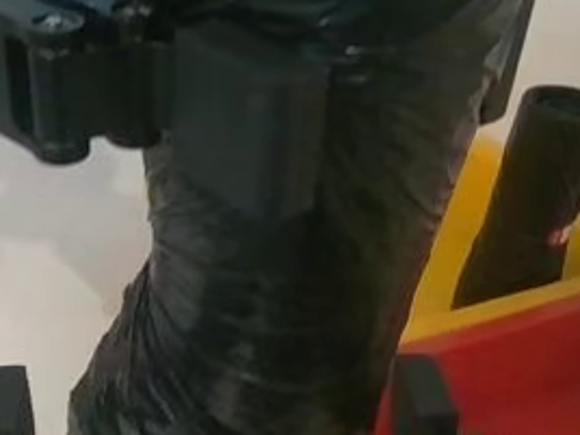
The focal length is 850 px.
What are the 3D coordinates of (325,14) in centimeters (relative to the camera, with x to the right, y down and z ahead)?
(0.4, -2.4, 10.2)

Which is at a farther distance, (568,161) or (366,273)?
(568,161)

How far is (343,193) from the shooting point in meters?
0.116

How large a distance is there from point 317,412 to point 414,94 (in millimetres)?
58

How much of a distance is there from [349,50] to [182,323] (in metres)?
0.056

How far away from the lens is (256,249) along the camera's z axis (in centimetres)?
12.2

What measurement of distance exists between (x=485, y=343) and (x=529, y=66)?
0.218 meters

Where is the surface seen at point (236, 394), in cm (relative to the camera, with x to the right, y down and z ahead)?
(-0.9, 2.9, 14.0)

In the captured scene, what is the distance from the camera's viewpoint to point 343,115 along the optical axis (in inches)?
4.29

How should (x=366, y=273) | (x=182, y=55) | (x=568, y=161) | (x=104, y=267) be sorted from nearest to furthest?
(x=182, y=55) → (x=366, y=273) → (x=568, y=161) → (x=104, y=267)

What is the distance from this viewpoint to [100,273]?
525mm

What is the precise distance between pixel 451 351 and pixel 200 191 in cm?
32.8

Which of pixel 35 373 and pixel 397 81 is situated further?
pixel 35 373

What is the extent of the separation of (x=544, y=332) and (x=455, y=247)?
134 millimetres

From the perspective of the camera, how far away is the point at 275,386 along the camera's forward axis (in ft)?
0.451

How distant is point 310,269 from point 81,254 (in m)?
0.437

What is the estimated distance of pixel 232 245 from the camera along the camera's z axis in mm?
123

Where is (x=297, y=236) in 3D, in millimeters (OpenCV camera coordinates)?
(1, 3, 120)

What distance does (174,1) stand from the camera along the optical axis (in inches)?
4.39

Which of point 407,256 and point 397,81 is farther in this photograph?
point 407,256

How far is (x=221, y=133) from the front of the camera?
0.346 ft

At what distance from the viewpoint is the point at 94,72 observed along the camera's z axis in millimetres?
106

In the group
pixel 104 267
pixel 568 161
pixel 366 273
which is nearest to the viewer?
pixel 366 273
